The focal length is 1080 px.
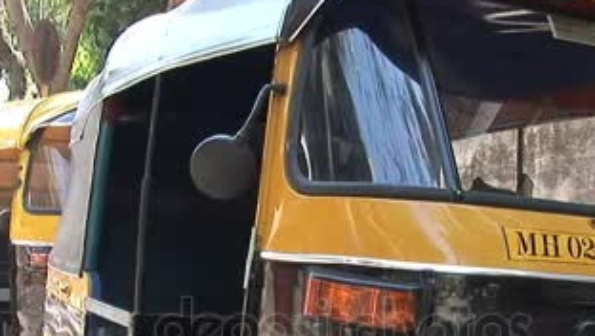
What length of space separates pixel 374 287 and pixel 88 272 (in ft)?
7.75

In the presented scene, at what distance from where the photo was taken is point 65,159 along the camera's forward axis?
774 centimetres

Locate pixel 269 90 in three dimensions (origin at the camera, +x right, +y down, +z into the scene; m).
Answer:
(-0.08, -0.24, 3.34)

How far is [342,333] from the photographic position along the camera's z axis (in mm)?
3001

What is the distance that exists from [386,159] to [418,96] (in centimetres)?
23

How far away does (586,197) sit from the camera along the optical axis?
358cm

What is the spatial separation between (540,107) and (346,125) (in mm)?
1020

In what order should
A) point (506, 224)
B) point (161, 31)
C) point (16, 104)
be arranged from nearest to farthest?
point (506, 224) → point (161, 31) → point (16, 104)

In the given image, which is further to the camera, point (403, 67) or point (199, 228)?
point (199, 228)

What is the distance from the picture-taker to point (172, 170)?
197 inches

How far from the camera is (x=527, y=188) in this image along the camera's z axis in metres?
3.56

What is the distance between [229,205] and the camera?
17.1ft

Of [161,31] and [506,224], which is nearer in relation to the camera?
[506,224]

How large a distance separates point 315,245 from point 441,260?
1.18 ft

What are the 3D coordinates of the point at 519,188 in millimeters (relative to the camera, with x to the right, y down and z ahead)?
(734, 66, 3540)

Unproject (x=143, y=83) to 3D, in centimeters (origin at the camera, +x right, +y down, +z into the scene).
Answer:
(-67, -37, 479)

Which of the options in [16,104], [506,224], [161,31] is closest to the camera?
[506,224]

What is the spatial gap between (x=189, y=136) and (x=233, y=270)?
701 millimetres

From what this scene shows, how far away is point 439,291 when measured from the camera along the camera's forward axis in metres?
2.97

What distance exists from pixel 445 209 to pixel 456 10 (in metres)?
0.72

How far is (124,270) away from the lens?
5385 millimetres

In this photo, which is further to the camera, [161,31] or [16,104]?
[16,104]

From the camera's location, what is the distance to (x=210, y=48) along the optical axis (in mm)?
3821
